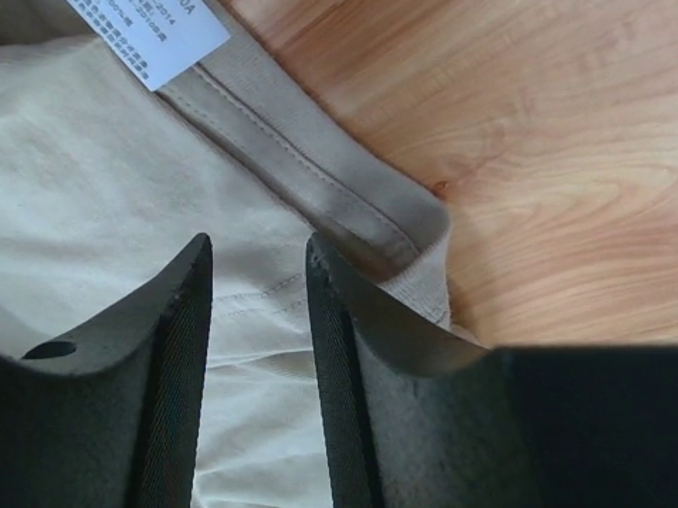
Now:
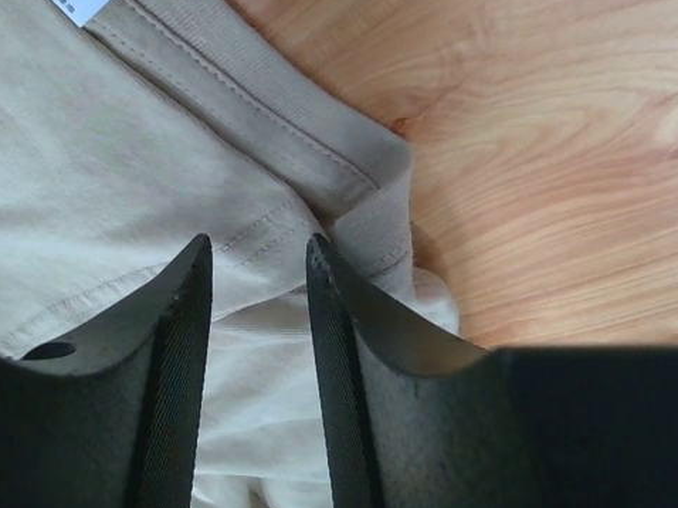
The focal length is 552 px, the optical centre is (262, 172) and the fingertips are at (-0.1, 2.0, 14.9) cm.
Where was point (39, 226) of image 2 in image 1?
[93, 261]
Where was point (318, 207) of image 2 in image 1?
[359, 263]
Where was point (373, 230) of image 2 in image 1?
[416, 293]
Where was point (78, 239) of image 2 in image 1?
[129, 275]
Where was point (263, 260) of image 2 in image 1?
[298, 312]
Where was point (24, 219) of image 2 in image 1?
[80, 254]
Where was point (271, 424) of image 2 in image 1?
[296, 456]
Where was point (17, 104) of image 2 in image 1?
[82, 151]
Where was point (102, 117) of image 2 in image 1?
[161, 167]
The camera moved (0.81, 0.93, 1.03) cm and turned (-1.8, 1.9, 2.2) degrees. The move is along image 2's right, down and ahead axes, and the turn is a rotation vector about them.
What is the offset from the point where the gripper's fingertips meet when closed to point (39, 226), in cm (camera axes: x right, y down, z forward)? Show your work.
Same point in image 1: (93, 261)
Lens distortion: small
Without the rotation = (93, 261) rotated by (1.8, -1.9, -2.2) degrees = (77, 251)
Shift in x = 77 − 39 = 38 px
Pixels from centre = 77 − 262 = -185 px
Depth = (focal length × move right − pixels from centre × move ahead) / shift = (552 × 0.81 − (-185) × 1.03) / 38 = (447.12 − (-190.55)) / 38 = 637.67 / 38 = 16.8 cm
Right of the camera = (x − centre x) × depth / focal length = (39 − 262) × 16.8 / 552 = -6.8 cm
Down from the camera = (y − centre y) × depth / focal length = (226 − 172) × 16.8 / 552 = 1.6 cm
From the fingertips = (right, down, depth) − fingertips = (-6.8, 1.6, 16.8) − (-0.1, 2.0, 14.9) = (-6.7, -0.4, 1.9) cm
If I closed now, would that point be between the fingertips? no
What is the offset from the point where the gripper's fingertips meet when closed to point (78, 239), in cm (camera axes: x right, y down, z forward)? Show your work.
Same point in image 1: (129, 275)
Lens distortion: small
Without the rotation = (129, 275) rotated by (1.8, -1.9, -2.2) degrees = (114, 263)
Shift in x = 114 − 78 = 36 px
Pixels from centre = 114 − 262 = -148 px
Depth = (focal length × move right − pixels from centre × move ahead) / shift = (552 × 0.81 − (-148) × 1.03) / 36 = (447.12 − (-152.44)) / 36 = 599.56 / 36 = 16.7 cm
Right of the camera = (x − centre x) × depth / focal length = (78 − 262) × 16.7 / 552 = -5.6 cm
Down from the camera = (y − centre y) × depth / focal length = (239 − 172) × 16.7 / 552 = 2.0 cm
From the fingertips = (right, down, depth) − fingertips = (-5.6, 2.0, 16.7) − (-0.1, 2.0, 14.9) = (-5.5, 0.0, 1.8) cm
If I closed now, would that point be between the fingertips? no
